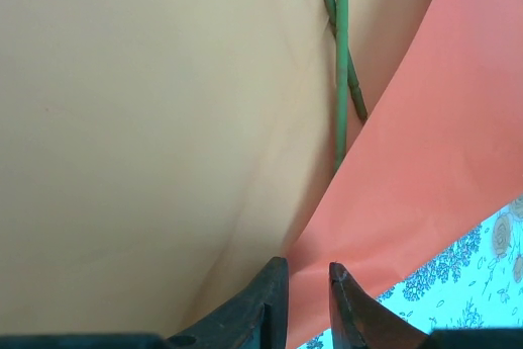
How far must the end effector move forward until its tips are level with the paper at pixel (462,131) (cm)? roughly 9.6 cm
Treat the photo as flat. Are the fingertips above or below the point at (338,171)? below
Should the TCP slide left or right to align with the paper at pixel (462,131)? right
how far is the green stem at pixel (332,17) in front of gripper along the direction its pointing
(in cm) roughly 8.9 cm
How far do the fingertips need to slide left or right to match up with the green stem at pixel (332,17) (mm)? 10 mm to the right
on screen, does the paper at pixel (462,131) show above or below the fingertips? above
